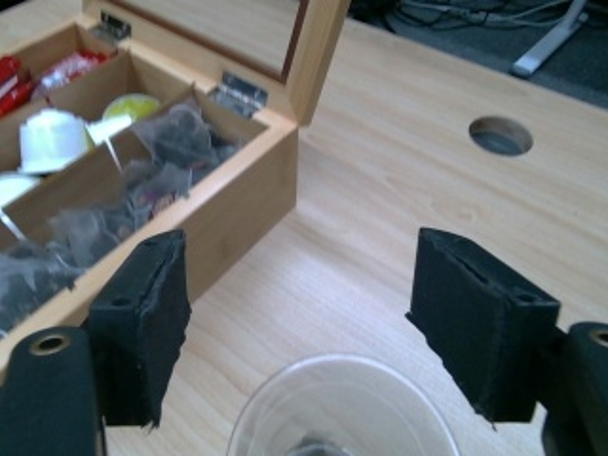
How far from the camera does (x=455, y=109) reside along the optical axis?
0.37 m

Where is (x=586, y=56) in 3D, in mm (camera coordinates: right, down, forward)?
(1016, -624, 1590)

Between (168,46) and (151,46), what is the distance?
0.02m

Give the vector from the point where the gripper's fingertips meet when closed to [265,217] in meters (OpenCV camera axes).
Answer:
(-0.024, -0.013, 0.158)

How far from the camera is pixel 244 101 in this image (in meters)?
0.26

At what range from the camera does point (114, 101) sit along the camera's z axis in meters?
0.29

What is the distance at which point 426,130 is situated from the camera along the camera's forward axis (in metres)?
0.36

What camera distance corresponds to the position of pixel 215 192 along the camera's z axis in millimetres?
211

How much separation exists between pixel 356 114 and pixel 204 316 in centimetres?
22.1

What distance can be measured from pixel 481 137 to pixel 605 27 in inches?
71.55

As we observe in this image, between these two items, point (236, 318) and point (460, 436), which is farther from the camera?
point (236, 318)

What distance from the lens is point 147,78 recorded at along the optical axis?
290 millimetres

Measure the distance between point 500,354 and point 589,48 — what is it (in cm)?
197.7

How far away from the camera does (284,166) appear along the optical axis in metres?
0.26

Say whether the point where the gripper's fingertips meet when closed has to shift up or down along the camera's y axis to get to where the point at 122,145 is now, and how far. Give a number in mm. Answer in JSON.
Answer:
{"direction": "up", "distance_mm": 56}

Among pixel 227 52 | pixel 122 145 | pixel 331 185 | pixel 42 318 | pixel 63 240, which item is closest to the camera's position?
pixel 42 318

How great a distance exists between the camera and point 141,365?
0.220ft

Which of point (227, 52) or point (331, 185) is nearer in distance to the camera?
point (227, 52)

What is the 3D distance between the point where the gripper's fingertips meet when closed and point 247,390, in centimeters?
14.1

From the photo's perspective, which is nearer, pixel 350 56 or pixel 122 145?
pixel 122 145

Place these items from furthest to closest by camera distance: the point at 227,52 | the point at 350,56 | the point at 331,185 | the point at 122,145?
the point at 350,56
the point at 331,185
the point at 227,52
the point at 122,145

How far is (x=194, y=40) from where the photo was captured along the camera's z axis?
0.886ft

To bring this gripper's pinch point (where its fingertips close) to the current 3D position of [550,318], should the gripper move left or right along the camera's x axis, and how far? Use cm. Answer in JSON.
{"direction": "right", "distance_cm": 4.2}

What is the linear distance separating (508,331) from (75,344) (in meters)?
0.07

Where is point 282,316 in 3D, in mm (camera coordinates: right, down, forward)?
(-14, 53, 250)

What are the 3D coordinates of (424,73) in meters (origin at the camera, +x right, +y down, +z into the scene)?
(0.114, -0.148, 0.406)

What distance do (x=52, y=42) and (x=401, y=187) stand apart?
291 mm
